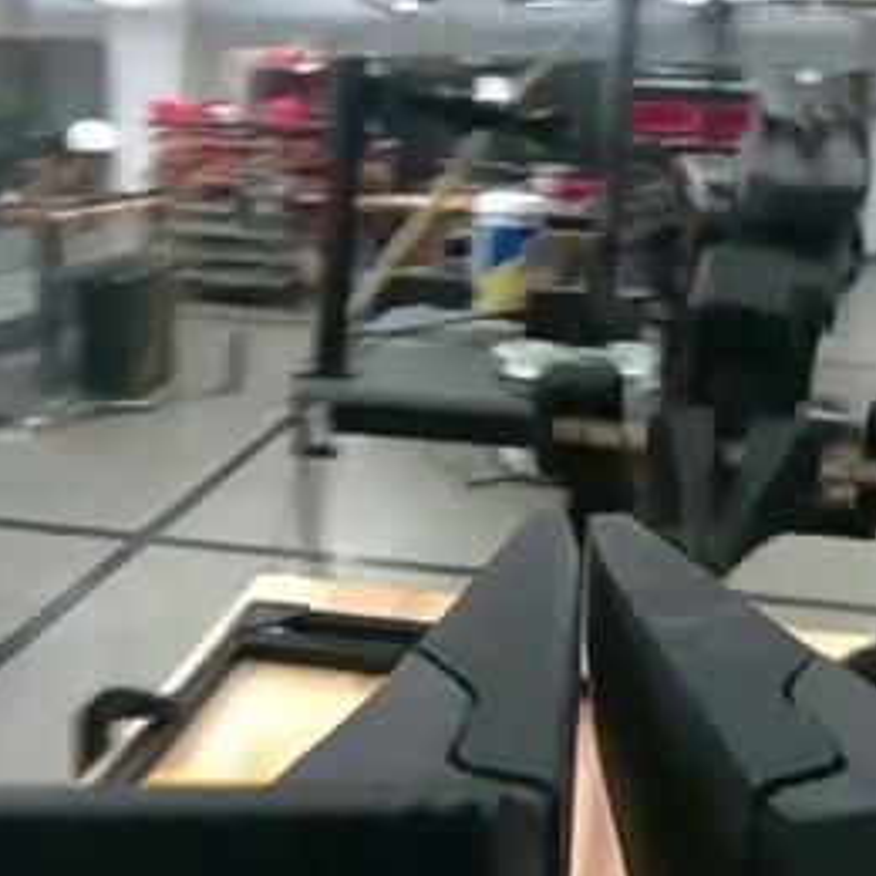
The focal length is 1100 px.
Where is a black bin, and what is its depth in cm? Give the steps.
Position in the image: (122, 291)
Endpoints: (79, 326), (173, 326)
Span in pixels = 173 - 79 = 94 px
Physical span: about 37.3 cm
Depth = focal length * physical span / span in pixels = 1100 * 37.3 / 94 = 436.5 cm
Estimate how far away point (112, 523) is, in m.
3.077
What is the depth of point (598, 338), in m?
1.418
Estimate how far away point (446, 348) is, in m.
1.584
